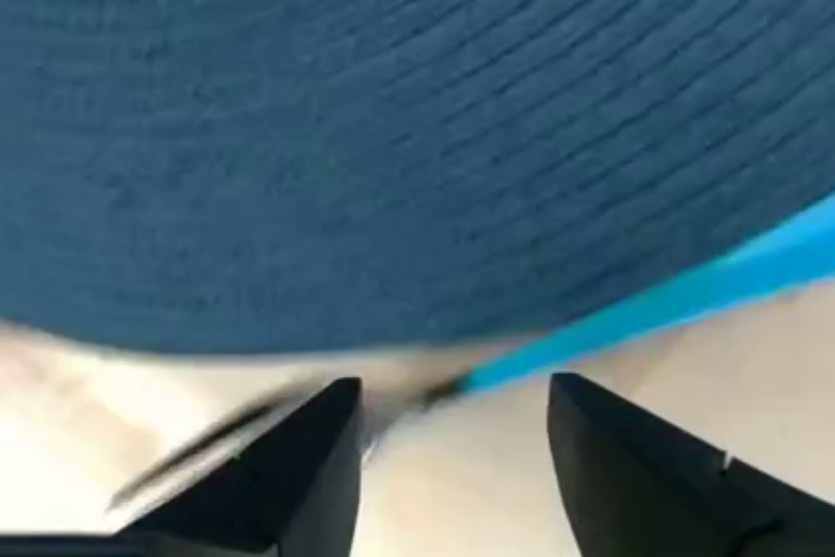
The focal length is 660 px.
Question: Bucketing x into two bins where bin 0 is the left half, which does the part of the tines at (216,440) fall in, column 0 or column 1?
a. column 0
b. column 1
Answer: a

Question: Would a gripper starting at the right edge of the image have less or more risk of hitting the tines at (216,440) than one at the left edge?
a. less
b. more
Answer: a

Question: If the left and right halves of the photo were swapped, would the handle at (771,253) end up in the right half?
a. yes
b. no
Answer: b

